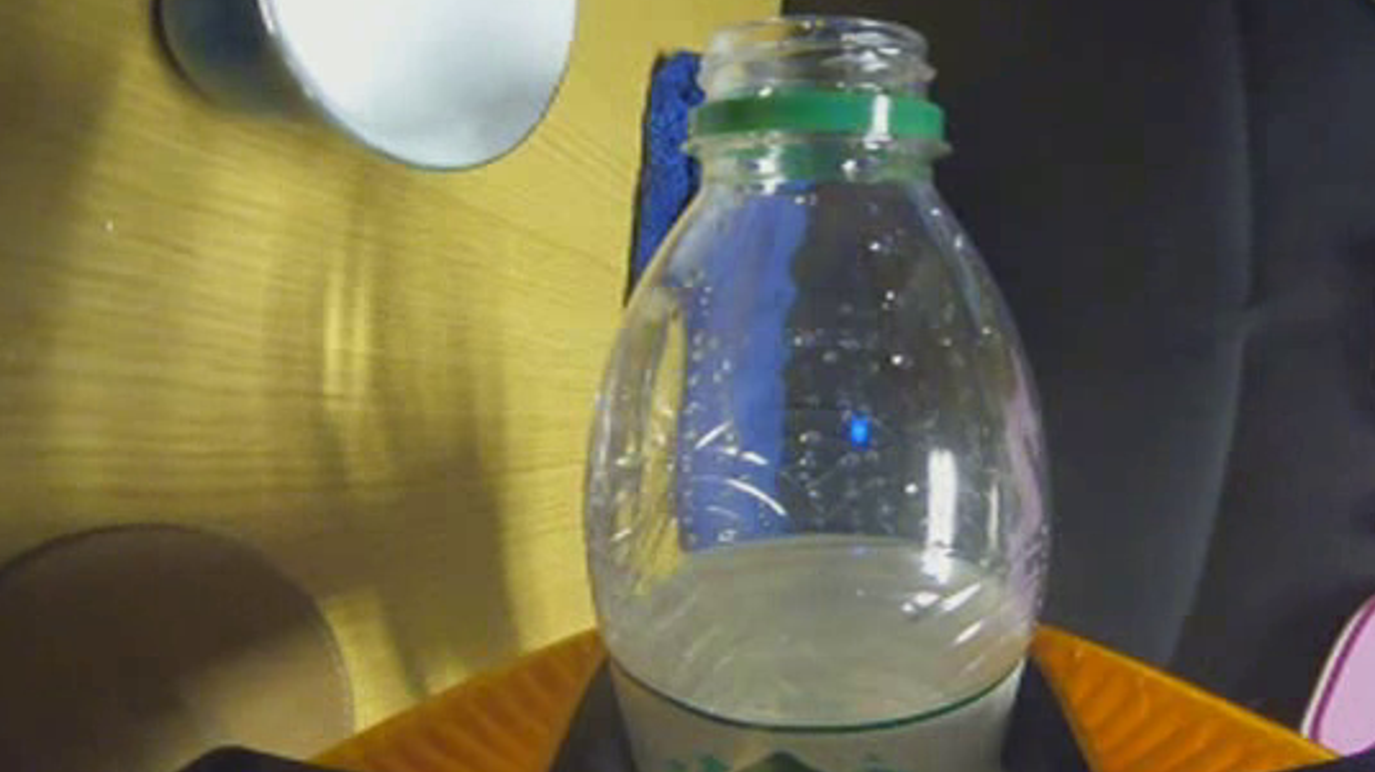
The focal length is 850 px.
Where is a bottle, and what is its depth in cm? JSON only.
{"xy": [822, 427], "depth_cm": 9.9}
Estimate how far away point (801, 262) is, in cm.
10.1
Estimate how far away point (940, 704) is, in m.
0.105
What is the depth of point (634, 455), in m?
0.106
